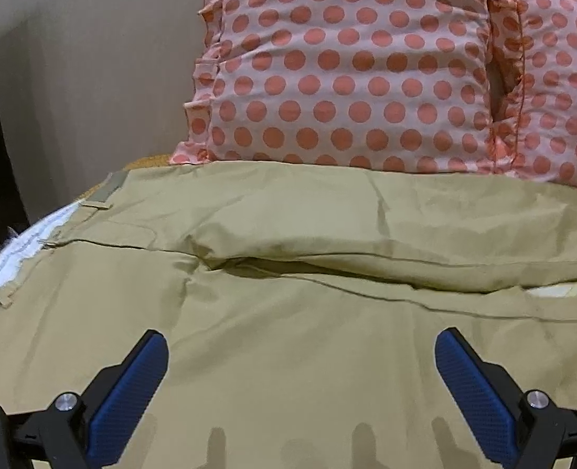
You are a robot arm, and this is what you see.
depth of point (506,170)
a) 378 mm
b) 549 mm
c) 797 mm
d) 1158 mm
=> a) 378 mm
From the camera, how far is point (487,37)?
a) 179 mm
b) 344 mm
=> b) 344 mm
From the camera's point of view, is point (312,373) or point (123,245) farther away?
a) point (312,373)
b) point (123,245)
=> b) point (123,245)
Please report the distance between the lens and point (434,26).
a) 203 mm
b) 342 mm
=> b) 342 mm
